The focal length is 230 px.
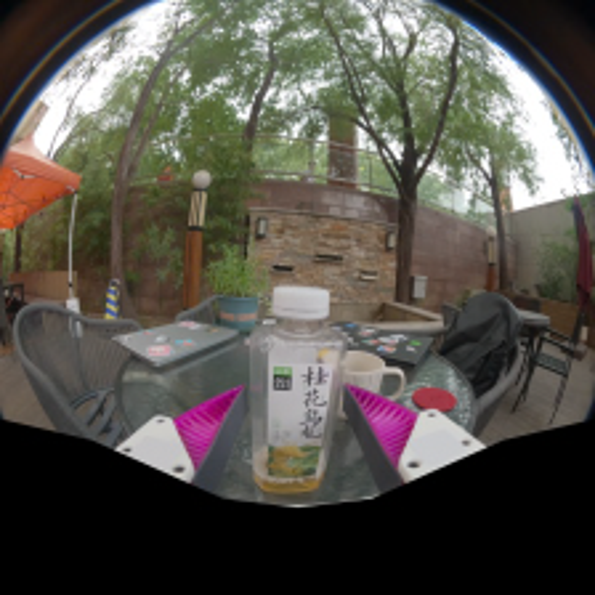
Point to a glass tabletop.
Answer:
(197, 375)

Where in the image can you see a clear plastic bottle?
[298,394]

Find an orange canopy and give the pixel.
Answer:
[33, 181]

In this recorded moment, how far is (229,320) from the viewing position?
69.7 cm

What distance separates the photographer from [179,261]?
239.9cm

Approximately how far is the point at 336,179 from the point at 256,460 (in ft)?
12.899

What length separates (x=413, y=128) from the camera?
2.906 metres

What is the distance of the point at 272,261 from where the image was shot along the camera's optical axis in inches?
134.92

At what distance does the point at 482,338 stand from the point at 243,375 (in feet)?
2.328

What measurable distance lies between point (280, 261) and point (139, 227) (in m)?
2.174

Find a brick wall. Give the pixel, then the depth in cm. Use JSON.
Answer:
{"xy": [333, 235], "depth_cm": 353.6}

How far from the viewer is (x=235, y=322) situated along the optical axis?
0.693 m

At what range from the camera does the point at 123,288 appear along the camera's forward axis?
2.482 m

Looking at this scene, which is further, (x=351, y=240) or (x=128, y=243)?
(x=351, y=240)

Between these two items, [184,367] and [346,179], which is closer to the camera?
[184,367]

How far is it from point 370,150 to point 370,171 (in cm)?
44.2

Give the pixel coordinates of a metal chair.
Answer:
[67, 359]

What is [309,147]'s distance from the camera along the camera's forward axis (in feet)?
10.637

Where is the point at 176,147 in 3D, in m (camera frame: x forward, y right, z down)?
(2.452, -1.757, -2.138)

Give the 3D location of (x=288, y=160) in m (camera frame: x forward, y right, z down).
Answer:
(3.220, -0.169, -2.140)

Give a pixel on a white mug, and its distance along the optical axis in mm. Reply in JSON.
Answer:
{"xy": [365, 378], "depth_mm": 281}

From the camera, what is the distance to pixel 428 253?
3.753m

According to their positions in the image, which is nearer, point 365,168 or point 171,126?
point 171,126
